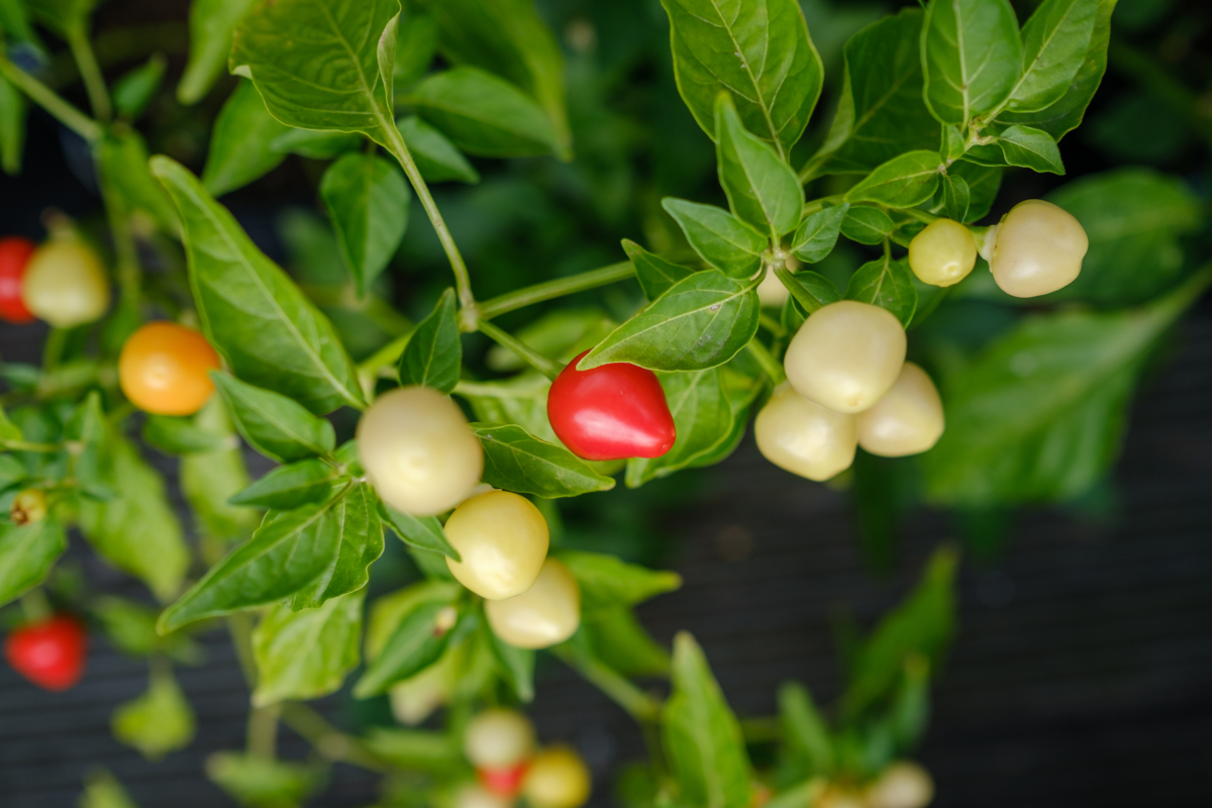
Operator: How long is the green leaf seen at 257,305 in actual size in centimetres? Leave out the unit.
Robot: 4.3
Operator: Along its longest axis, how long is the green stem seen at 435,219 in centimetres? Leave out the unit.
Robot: 2.9
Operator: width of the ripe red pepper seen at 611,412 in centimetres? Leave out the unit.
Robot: 1.3
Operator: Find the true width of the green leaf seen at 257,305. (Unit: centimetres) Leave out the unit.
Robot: 1.4
